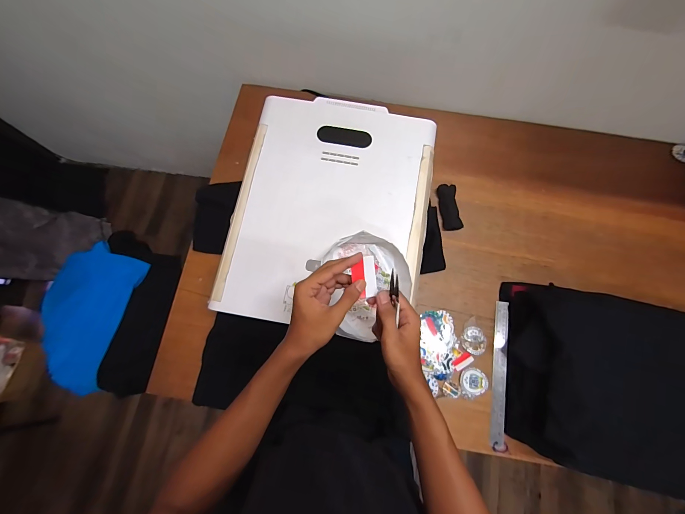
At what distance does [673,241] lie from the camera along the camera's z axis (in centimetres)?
78.5

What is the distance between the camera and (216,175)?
825 mm

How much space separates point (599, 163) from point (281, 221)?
933 millimetres

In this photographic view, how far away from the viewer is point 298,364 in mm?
388

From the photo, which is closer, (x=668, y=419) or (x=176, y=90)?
(x=668, y=419)

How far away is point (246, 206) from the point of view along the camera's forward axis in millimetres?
622

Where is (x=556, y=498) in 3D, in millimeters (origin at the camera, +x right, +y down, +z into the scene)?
(961, 1086, 1313)

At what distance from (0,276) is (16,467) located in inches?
34.94

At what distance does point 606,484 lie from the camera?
1313mm

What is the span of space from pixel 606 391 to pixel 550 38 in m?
0.96

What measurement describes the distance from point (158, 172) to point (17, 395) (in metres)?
1.26

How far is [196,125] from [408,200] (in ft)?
5.15

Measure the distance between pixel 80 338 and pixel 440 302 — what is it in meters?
1.09

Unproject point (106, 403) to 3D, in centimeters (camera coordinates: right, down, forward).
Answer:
(-111.9, 69.4, 138.4)

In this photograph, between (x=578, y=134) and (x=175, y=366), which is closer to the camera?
(x=175, y=366)

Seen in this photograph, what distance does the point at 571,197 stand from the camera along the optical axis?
0.82 meters

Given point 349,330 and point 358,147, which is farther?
point 358,147

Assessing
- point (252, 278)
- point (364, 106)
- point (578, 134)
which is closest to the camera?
point (252, 278)

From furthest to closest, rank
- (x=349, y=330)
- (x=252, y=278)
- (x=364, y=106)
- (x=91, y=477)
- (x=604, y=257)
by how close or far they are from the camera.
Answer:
1. (x=91, y=477)
2. (x=604, y=257)
3. (x=364, y=106)
4. (x=252, y=278)
5. (x=349, y=330)

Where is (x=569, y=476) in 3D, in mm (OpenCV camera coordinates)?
(1030, 995, 1327)

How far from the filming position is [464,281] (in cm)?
75.2

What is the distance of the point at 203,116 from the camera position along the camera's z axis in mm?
1676

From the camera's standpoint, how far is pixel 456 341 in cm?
71.3
